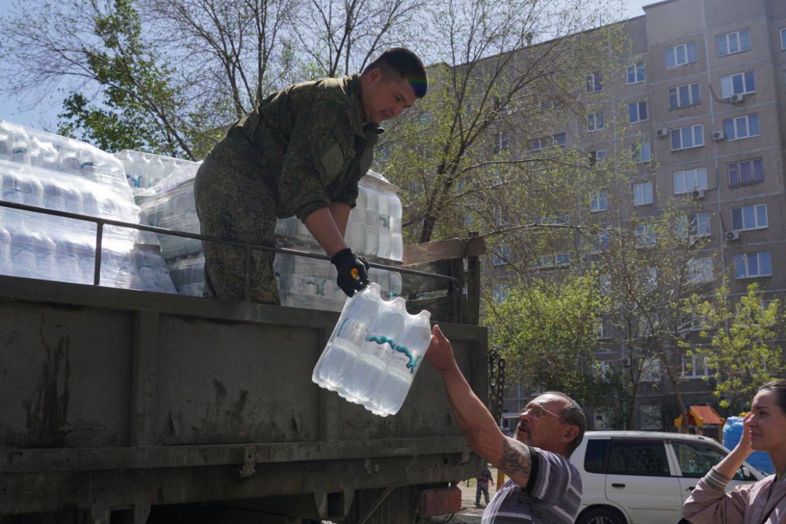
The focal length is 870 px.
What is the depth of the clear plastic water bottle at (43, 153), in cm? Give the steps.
Opposite edges: (33, 136), (57, 169)
Actual span ≈ 23.4 cm
Apparent span = √((57 − 33)² + (169 − 136)²) = 41 px
Depth = focal length × actual span ÷ apparent span = 870 × 23.4 ÷ 41 = 496.5 cm
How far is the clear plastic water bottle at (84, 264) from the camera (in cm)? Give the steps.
Opposite edges: (84, 241), (84, 284)
Actual span ≈ 21.4 cm
Apparent span = 284 − 241 = 43 px
Depth = focal length × actual span ÷ apparent span = 870 × 21.4 ÷ 43 = 433.0 cm
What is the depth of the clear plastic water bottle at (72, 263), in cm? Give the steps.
Opposite edges: (67, 237), (76, 283)
Actual span ≈ 22.8 cm
Apparent span = √((76 − 67)² + (283 − 237)²) = 47 px
Depth = focal length × actual span ÷ apparent span = 870 × 22.8 ÷ 47 = 422.0 cm
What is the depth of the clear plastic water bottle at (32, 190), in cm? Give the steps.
Opposite edges: (31, 176), (31, 205)
Actual span ≈ 15.6 cm
Apparent span = 205 − 176 = 29 px
Depth = focal length × actual span ÷ apparent span = 870 × 15.6 ÷ 29 = 468.0 cm
